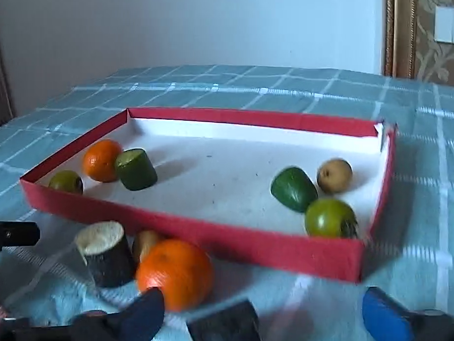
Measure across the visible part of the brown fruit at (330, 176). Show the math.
True size ≈ 2.9 cm
Edges: (317, 176), (352, 176)
Apparent size = 352 - 317 = 35 px
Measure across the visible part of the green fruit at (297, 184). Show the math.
True size ≈ 2.8 cm
Edges: (281, 203), (307, 175)
Apparent size = √((307 - 281)² + (203 - 175)²) = 38 px
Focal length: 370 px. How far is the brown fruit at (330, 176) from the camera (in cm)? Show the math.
Distance from the camera = focal length × true size / apparent size = 370 × 2.9 / 35 = 30.7 cm
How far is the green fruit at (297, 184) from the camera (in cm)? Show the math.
Distance from the camera = focal length × true size / apparent size = 370 × 2.8 / 38 = 27.3 cm
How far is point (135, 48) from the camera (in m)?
0.956
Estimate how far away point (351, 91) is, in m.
0.547
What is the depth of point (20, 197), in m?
0.337
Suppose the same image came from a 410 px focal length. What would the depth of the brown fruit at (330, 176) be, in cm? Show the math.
Distance from the camera = focal length × true size / apparent size = 410 × 2.9 / 35 = 34.0 cm
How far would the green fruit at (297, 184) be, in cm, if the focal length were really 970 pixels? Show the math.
Distance from the camera = focal length × true size / apparent size = 970 × 2.8 / 38 = 71.5 cm
